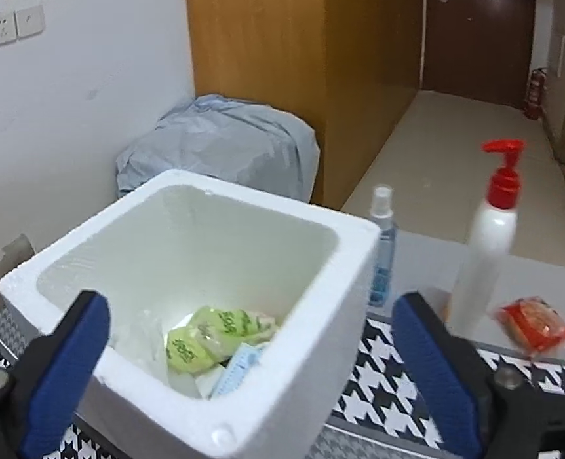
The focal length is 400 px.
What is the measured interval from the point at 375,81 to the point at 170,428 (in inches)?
82.26

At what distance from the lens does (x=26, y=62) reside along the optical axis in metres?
0.887

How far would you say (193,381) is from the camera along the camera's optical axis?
27.3cm

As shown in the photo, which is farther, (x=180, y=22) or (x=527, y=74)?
(x=527, y=74)

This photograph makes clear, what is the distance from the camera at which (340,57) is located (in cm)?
140.8

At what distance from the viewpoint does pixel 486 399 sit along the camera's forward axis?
7.0 cm

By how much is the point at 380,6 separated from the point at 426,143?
1017 mm

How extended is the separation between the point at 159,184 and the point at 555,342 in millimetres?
393

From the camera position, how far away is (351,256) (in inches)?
8.90

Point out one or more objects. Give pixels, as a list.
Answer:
- white foam box (183, 317)

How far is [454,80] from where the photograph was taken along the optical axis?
329.6 centimetres

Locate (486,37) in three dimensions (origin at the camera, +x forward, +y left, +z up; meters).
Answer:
(2.935, -1.856, 1.631)

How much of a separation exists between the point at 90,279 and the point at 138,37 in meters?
1.263

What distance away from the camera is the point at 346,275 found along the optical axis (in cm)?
21.4

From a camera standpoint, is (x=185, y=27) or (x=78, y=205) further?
(x=185, y=27)

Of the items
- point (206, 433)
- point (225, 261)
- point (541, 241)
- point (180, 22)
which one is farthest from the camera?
point (541, 241)

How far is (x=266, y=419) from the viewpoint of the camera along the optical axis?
14.8cm

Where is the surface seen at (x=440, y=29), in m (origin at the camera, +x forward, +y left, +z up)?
(3.087, -1.465, 1.748)
